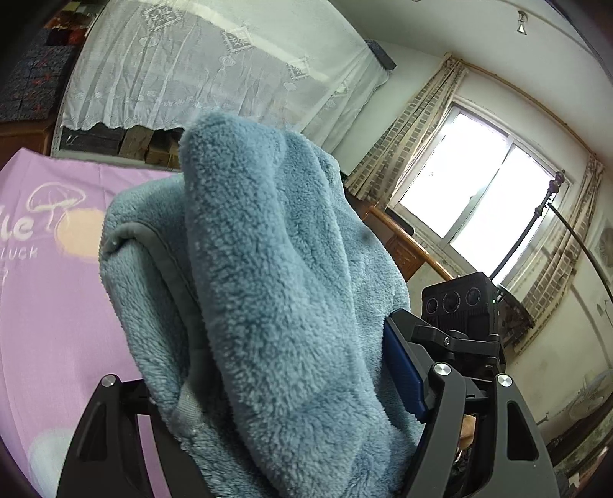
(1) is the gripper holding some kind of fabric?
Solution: yes, it's gripping a fuzzy piece of fabric.
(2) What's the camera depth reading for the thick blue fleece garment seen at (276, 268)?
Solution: 5.8cm.
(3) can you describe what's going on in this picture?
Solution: a black gripper is holding up a fuzzy blue piece of fabric in a room with white walls. there's a purple printed sheet on the left, a white lacy cloth draped behind it, and a bright window with patterned curtains on the right.
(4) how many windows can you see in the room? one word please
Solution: one
